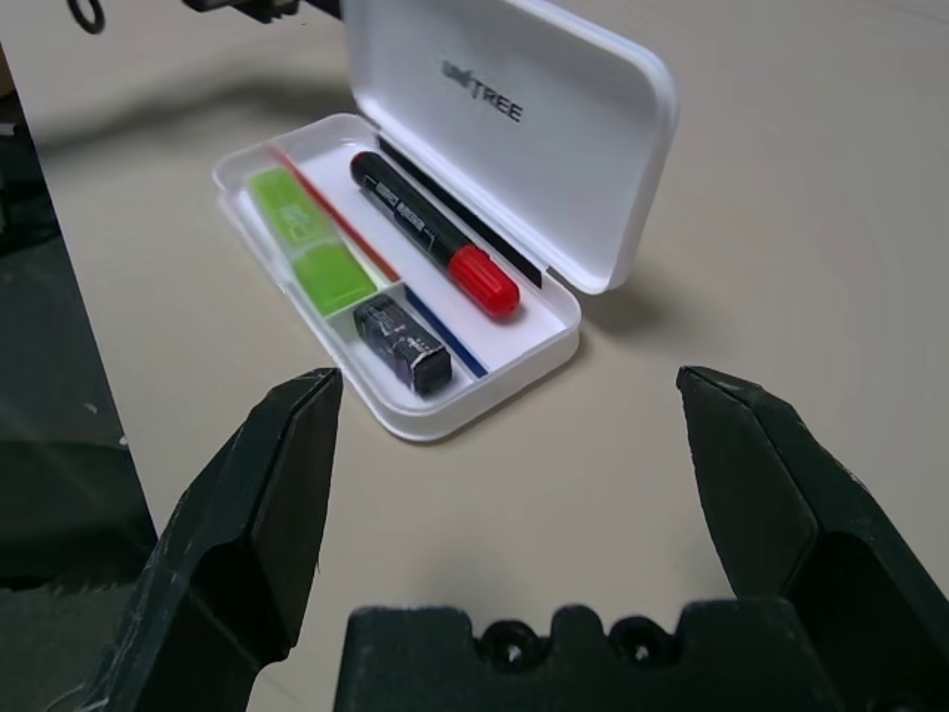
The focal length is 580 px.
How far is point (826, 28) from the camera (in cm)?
42.1
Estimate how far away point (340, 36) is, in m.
0.440
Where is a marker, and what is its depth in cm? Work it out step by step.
Position in the image: (493, 289)
Edge pixels: (420, 248), (449, 220)
Span in the image = √((449 − 420)² + (248 − 220)²) = 40 px
True span ≈ 1.7 cm
Depth = focal length × true span / span in the image = 580 × 1.7 / 40 = 24.6 cm
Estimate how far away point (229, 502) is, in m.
0.079
